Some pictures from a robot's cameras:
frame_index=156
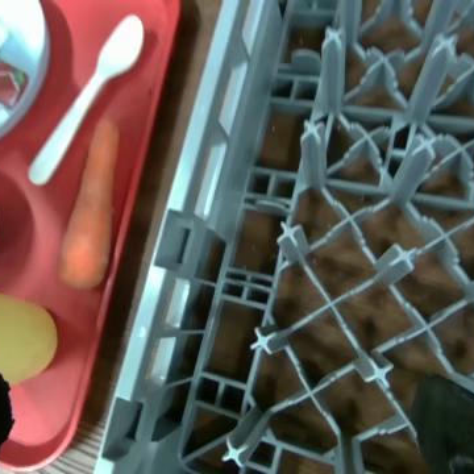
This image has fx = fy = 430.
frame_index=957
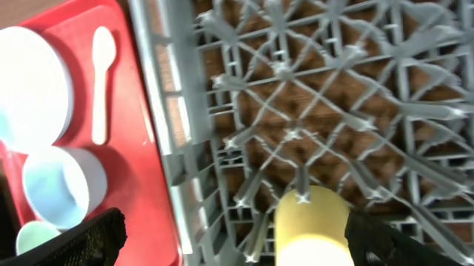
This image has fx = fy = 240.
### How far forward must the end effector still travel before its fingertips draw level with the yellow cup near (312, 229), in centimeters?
6.0 centimetres.

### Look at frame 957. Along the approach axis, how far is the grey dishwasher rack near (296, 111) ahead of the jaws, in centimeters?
18.4 centimetres.

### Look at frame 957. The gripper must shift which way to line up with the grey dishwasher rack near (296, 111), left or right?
Right.

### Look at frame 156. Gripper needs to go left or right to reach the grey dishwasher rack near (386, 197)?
Right.

